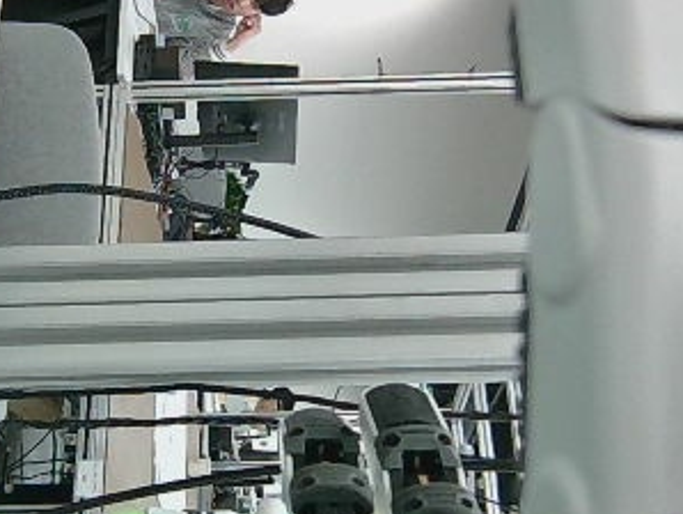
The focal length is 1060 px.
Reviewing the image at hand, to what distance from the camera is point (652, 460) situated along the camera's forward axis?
0.231 ft

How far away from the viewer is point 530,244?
0.268ft

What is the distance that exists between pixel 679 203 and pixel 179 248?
1.331ft

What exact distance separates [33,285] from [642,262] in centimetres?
41.4

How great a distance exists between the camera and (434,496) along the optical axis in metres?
0.209

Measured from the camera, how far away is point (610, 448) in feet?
0.235

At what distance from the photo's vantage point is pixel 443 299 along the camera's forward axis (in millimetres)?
464

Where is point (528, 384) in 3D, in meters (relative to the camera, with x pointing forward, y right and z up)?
(0.080, 0.014, -0.009)

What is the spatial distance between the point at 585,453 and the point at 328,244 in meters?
0.401

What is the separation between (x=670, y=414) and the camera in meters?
0.071

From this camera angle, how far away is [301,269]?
46.8 centimetres

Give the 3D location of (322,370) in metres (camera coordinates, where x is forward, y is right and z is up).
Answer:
(0.458, -0.008, -0.049)

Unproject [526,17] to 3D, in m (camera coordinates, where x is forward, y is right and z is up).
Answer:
(0.087, 0.014, 0.019)

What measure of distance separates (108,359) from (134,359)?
0.011m

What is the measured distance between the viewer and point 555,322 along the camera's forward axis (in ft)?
0.253

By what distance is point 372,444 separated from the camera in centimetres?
23.4
